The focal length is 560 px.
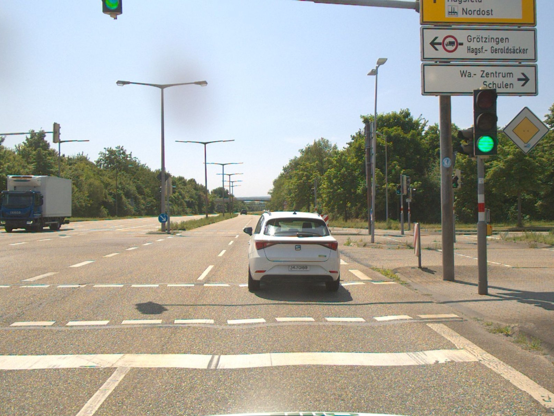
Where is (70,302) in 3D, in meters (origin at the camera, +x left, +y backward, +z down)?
(3.39, -9.21, 1.46)

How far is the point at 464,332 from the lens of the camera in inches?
274

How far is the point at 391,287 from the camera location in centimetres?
1094

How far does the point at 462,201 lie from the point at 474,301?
1783 inches

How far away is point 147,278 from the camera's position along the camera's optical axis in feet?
40.7

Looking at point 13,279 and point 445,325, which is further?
point 13,279

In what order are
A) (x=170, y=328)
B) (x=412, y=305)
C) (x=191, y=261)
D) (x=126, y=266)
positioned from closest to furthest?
1. (x=170, y=328)
2. (x=412, y=305)
3. (x=126, y=266)
4. (x=191, y=261)

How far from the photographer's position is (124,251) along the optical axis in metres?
19.8

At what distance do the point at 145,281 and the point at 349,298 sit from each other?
176 inches

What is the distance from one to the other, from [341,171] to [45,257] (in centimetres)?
4387

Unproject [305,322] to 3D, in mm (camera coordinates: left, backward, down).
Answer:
(-394, -7588, 1476)

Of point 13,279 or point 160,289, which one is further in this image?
point 13,279

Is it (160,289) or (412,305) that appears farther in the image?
(160,289)

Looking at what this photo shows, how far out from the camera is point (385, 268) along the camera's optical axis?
14.2 metres

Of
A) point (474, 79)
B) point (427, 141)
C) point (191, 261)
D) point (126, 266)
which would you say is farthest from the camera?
point (427, 141)

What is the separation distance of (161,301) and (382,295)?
12.5ft

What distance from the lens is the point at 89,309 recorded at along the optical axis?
8620 mm

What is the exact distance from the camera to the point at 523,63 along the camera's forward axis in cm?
1200

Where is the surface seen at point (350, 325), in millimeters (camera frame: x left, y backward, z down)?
(-983, -7456, 1492)

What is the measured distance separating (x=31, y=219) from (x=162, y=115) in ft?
35.5

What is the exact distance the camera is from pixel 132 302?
30.5 ft

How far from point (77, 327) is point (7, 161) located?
58141 millimetres

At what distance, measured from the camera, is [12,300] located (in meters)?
9.41
